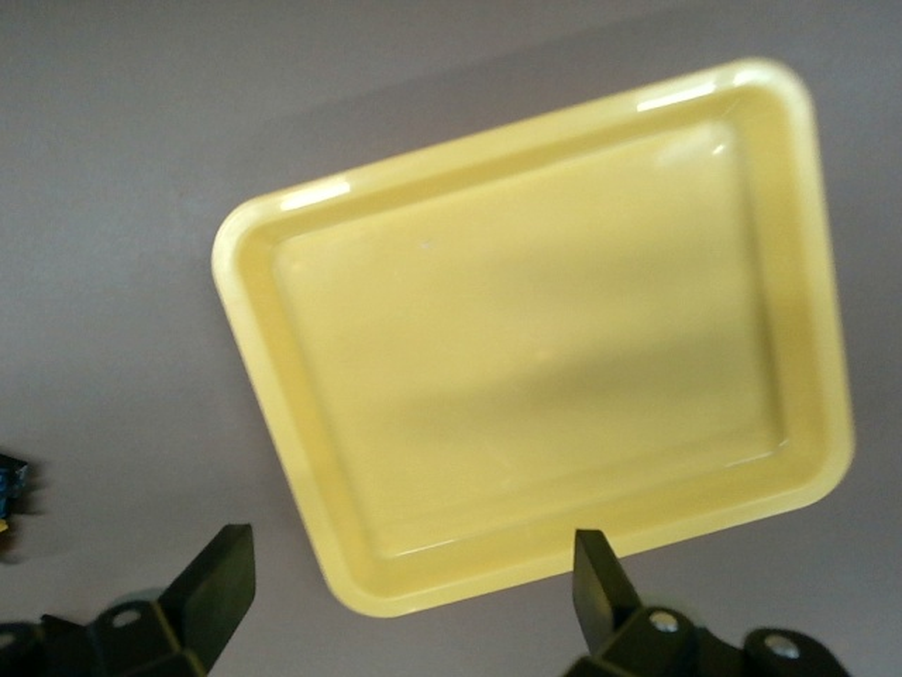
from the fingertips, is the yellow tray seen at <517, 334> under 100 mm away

no

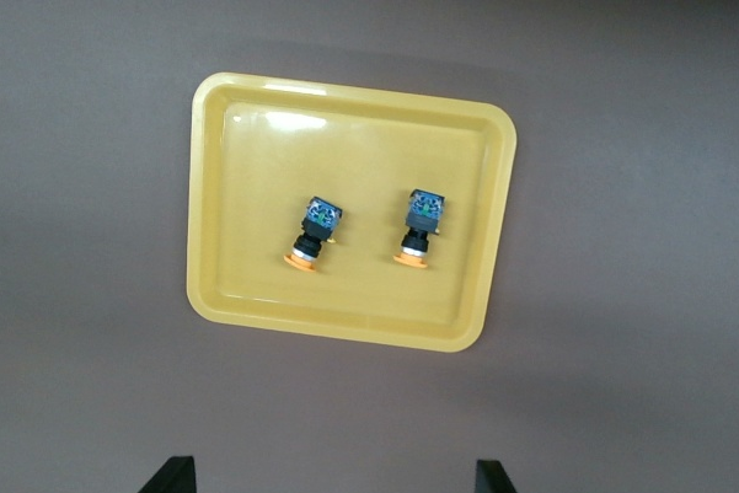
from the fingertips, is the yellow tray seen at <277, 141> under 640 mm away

yes

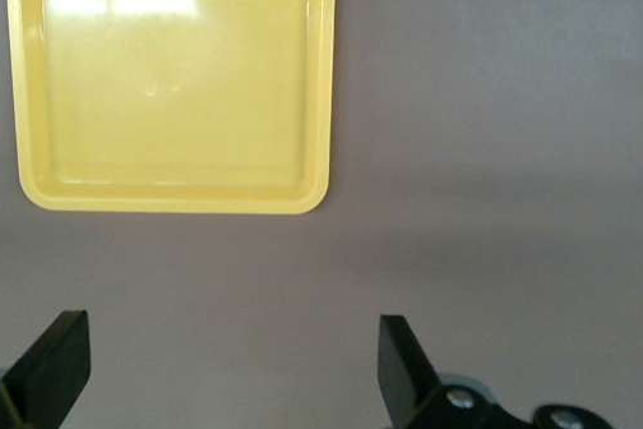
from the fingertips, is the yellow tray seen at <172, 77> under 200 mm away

no

